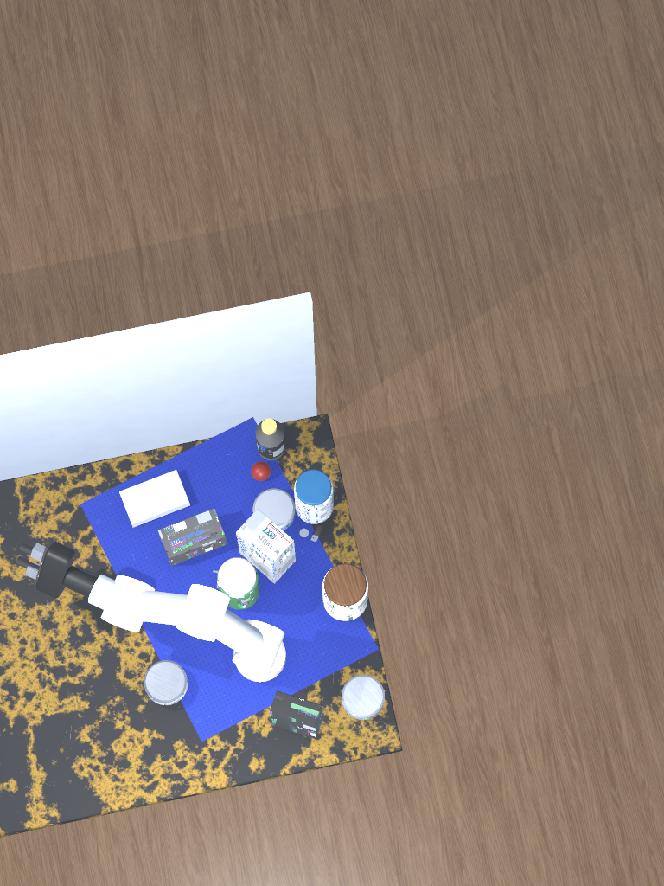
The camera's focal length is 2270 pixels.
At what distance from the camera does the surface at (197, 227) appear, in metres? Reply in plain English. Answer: Looking through the camera, the surface at (197, 227) is about 5.54 metres away.
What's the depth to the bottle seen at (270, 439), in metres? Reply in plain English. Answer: By my estimate, the bottle seen at (270, 439) is 4.51 metres from the camera.
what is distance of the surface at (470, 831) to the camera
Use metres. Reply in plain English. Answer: From the viewpoint of this photo, the surface at (470, 831) is 5.13 metres away.
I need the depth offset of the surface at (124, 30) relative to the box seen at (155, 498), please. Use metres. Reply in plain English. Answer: The difference in camera distance, the surface at (124, 30) minus the box seen at (155, 498), is 1.12 metres.
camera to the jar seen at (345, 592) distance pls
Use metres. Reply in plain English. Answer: The camera sees the jar seen at (345, 592) at a depth of 4.40 metres.
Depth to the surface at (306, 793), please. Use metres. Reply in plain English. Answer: From the lens, the surface at (306, 793) is about 5.16 metres away.
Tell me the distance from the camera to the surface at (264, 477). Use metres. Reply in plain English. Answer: From where the picture was taken, the surface at (264, 477) is about 4.58 metres away.
